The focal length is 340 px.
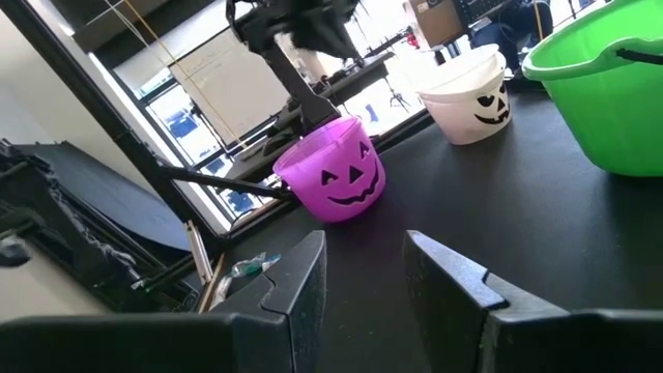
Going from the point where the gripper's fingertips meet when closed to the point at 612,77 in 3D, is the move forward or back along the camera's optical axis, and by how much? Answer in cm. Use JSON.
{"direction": "forward", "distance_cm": 12.6}

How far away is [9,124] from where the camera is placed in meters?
2.720

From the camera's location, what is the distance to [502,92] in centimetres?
53.8

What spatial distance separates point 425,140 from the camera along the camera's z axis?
2.253 feet

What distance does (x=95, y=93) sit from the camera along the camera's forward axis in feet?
2.206

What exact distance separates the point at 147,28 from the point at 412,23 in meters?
2.561

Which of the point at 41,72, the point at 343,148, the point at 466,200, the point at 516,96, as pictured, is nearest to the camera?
the point at 466,200

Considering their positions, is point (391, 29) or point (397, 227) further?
point (391, 29)

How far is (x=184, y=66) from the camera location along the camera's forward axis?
119.58 inches

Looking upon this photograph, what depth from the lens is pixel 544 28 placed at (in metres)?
2.432

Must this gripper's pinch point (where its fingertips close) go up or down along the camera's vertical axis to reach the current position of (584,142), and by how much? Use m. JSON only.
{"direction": "up", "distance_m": 0.059}

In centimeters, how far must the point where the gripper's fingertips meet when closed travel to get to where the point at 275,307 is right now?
5.4

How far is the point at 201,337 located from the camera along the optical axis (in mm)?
35

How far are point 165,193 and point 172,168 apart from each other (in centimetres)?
6.1

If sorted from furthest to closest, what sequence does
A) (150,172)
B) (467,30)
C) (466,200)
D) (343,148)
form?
(467,30) → (150,172) → (343,148) → (466,200)

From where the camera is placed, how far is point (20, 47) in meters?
2.851

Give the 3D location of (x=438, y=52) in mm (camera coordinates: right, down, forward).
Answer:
(768, -991, 2474)

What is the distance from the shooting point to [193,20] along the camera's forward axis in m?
3.300

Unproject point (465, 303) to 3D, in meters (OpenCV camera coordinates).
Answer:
(0.026, 0.023, 0.065)

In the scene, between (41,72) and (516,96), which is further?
(41,72)

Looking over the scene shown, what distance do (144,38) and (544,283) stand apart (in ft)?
12.986

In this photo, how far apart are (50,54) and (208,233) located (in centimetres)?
46.6

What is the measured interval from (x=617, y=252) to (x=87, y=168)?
3.680 m

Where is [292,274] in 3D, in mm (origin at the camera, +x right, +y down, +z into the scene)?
(-9, 19, 73)

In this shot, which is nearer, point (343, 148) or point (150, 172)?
point (343, 148)

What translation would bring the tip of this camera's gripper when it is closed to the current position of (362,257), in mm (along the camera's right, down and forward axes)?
(26, 77, 345)

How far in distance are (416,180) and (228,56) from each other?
9.716 ft
